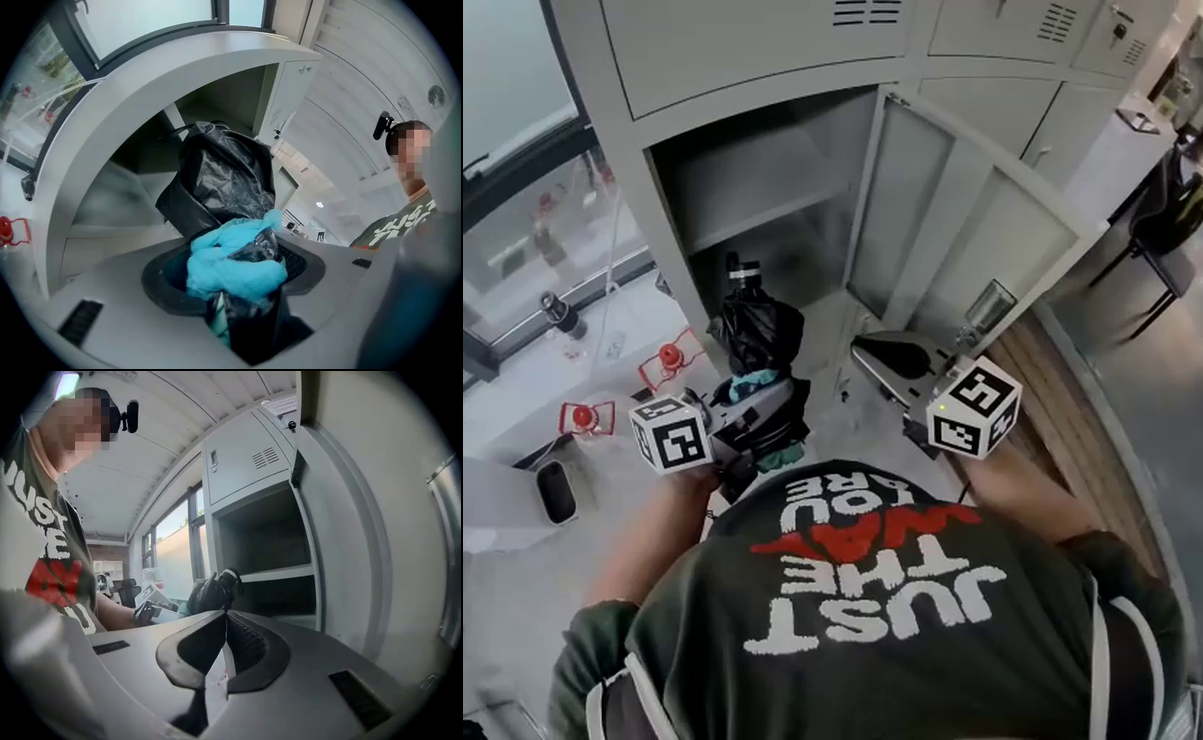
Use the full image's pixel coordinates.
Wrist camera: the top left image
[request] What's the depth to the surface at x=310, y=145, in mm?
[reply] 1636 millimetres from the camera.
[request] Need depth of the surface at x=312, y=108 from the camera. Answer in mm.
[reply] About 1186 millimetres.
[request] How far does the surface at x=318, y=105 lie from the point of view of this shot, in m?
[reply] 1.084 metres, roughly.
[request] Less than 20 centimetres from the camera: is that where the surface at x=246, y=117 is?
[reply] no
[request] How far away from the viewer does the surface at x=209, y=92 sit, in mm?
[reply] Looks like 352 millimetres.
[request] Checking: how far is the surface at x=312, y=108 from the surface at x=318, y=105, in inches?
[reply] It comes to 4.2 inches.
